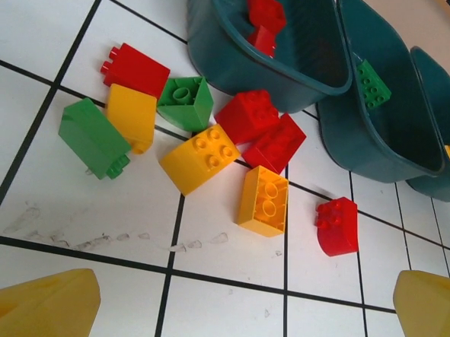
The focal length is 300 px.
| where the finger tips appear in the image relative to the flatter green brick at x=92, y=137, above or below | below |
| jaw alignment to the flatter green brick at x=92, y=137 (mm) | 85 to the left / 18 up |
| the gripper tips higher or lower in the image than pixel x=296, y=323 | higher |
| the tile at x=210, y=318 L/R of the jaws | left |
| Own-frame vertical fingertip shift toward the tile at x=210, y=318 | down |
